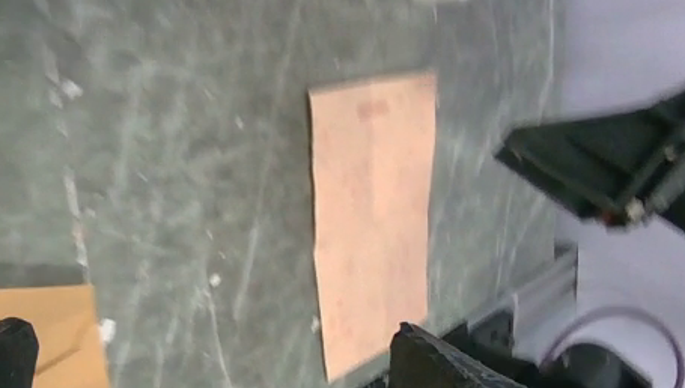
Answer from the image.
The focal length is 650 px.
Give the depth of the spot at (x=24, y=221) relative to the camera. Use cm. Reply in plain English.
About 28.7 cm.

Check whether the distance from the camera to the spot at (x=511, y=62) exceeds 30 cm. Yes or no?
Yes.

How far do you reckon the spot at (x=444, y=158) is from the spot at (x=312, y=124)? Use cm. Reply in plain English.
It comes to 17.8 cm.

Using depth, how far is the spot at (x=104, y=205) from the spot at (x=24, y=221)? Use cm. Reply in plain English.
Around 4.4 cm, point to point.

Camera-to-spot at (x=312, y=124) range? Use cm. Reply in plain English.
That's 44.3 cm.

